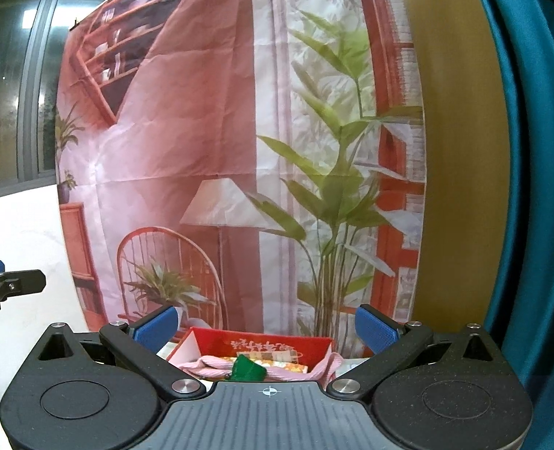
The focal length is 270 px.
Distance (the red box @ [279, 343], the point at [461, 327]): 0.518 m
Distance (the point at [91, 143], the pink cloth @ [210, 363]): 0.801 m
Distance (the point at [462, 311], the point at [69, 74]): 1.564 m
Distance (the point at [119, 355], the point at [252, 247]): 0.613 m
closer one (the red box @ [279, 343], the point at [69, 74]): the red box @ [279, 343]
